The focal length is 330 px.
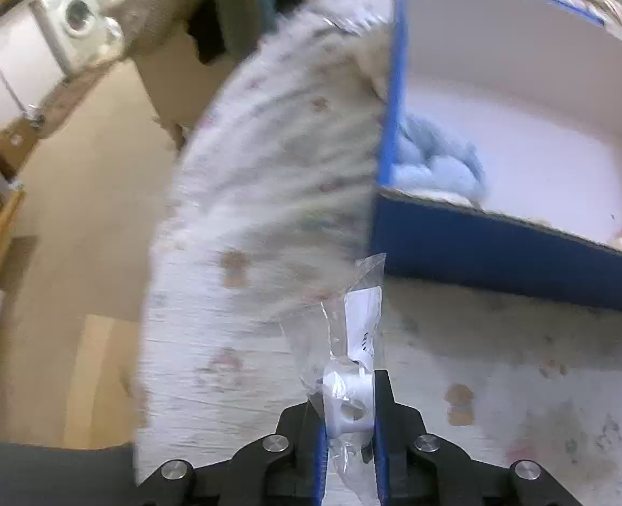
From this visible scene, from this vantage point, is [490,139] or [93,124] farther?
[93,124]

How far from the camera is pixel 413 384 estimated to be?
18.5 cm

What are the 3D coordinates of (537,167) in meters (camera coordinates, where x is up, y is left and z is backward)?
(0.084, -0.199, -0.242)

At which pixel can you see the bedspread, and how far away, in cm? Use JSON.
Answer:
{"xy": [267, 226], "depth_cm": 24.6}

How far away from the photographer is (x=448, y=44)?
0.246m

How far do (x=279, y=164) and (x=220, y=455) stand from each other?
22.8 cm

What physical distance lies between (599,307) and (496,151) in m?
0.162

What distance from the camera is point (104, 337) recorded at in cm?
59.0

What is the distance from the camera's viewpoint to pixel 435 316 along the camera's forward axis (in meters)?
0.204

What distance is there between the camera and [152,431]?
0.174m

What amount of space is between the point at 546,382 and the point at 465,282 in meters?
0.094

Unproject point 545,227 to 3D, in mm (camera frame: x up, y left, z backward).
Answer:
(13, -92, -108)

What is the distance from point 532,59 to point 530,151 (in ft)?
0.316

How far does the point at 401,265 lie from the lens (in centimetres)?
19.8

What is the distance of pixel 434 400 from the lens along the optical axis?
0.178 metres

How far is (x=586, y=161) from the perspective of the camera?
0.785ft

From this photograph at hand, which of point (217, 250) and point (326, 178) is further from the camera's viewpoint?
point (326, 178)

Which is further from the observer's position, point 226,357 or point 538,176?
point 538,176
